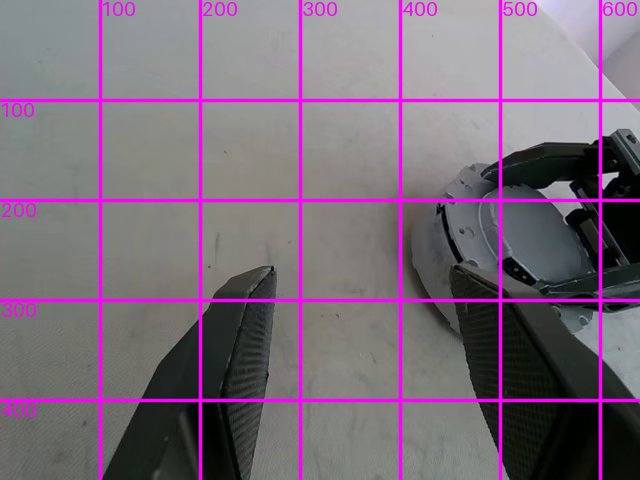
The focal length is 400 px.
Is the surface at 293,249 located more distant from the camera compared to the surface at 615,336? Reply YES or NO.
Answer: NO.
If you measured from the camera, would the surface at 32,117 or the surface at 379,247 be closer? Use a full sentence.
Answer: In this photo, of the surface at 32,117 and the surface at 379,247, the one closer to the camera is the surface at 32,117.
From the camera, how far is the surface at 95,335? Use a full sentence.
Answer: The estimated depth of the surface at 95,335 from the camera is 118 mm.
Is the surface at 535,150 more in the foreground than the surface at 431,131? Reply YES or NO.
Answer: YES.
